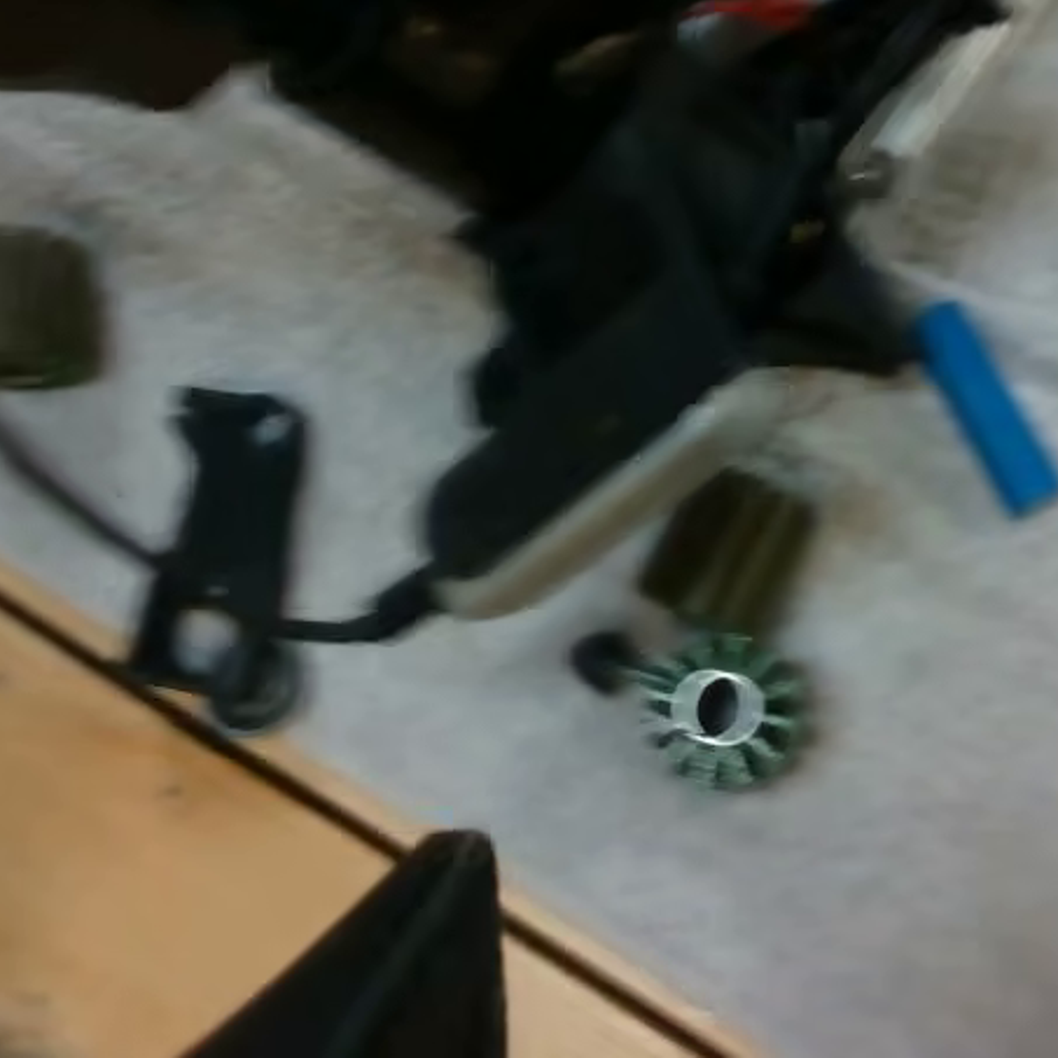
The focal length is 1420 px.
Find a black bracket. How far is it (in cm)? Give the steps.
Pixel: (225, 573)
Edge pixels: (214, 713), (220, 393)
Span in pixels = √((220 - 214)² + (713 - 393)²) = 320 px
True span ≈ 9.7 cm
Distance = focal length × true span / span in pixels = 1420 × 9.7 / 320 = 43.0 cm
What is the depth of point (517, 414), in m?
0.28
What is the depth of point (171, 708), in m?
0.42
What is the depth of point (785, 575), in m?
0.39
